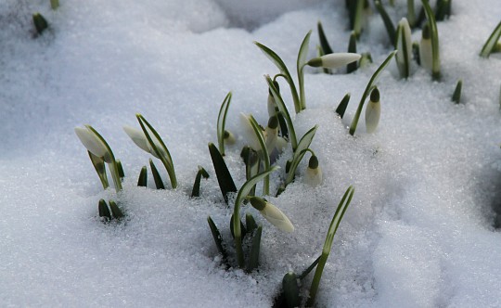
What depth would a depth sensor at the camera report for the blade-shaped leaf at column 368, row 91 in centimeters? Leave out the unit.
66.3
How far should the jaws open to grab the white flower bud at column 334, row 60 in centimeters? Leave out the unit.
0.9
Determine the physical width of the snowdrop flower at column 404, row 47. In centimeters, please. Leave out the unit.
1.0
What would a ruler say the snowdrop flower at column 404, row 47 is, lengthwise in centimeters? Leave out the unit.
4.4
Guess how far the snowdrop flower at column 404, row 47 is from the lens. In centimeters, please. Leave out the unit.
73.8
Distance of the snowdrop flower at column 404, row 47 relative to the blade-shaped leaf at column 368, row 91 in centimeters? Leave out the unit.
9.1
